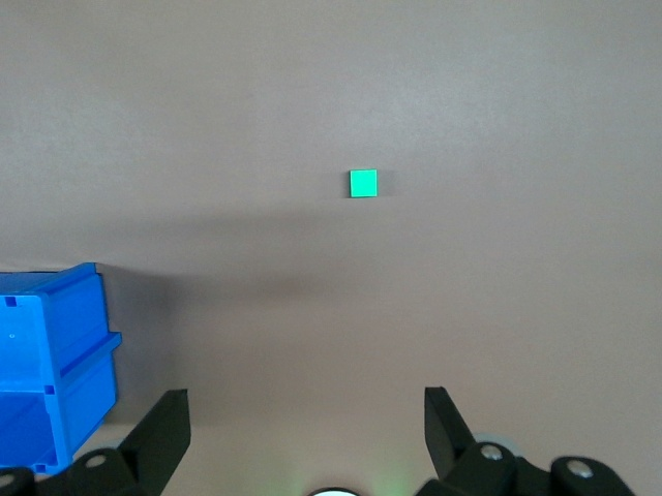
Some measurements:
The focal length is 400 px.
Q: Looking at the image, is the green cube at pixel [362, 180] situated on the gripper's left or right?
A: Right
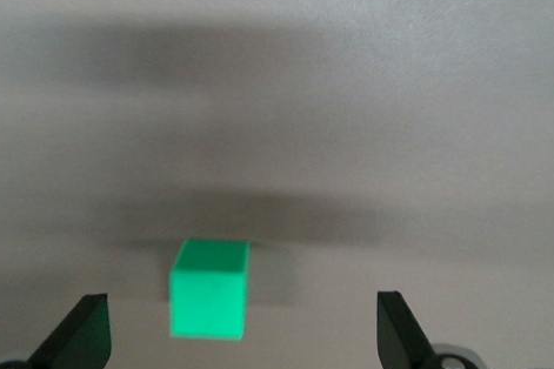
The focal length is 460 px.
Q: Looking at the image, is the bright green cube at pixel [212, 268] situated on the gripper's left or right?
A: Left
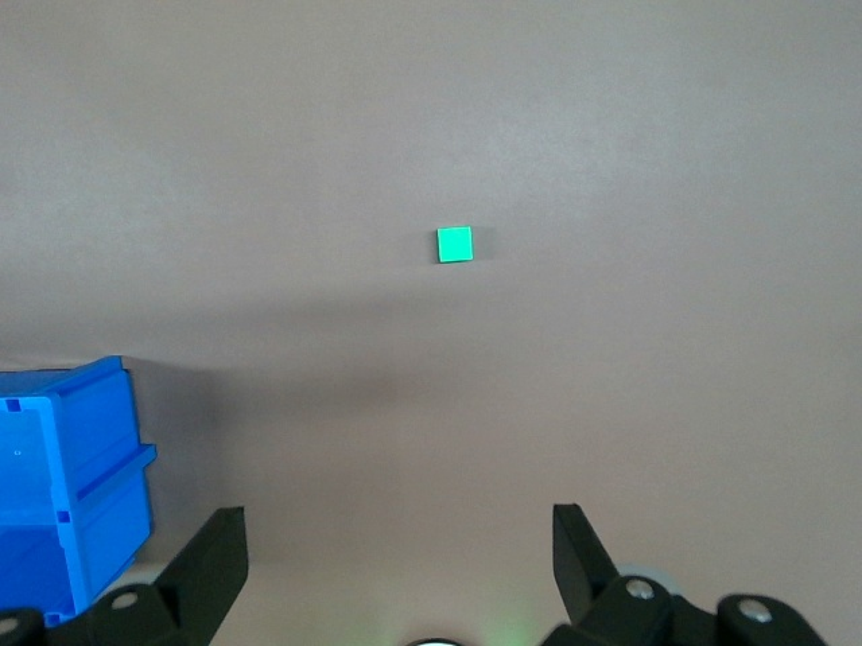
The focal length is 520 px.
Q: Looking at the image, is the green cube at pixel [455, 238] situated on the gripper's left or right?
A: Right
